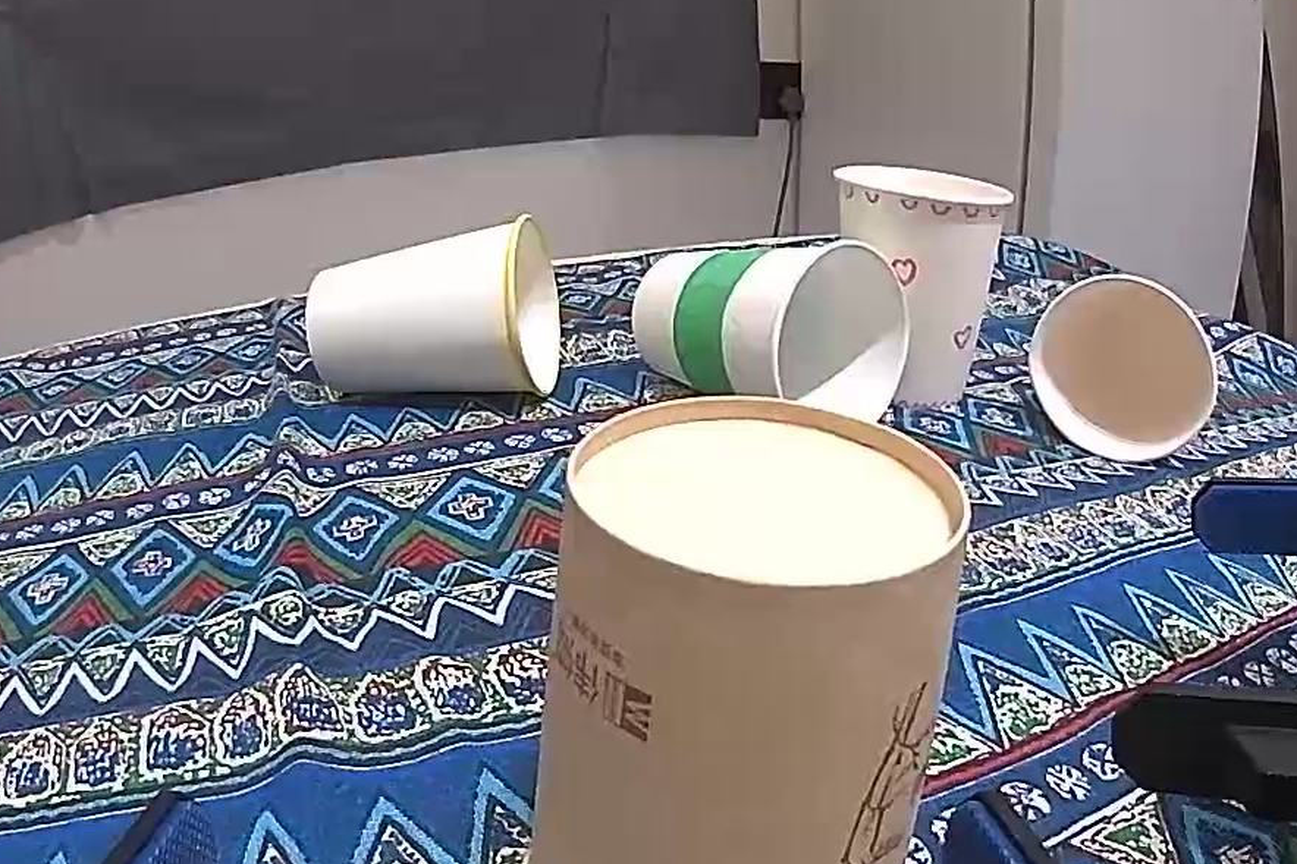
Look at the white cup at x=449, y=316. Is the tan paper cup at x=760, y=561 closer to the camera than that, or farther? closer
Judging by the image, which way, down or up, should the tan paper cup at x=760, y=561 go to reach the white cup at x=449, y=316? up
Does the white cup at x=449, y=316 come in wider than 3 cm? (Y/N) Y.
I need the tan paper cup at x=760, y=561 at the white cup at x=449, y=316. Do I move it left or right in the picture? left
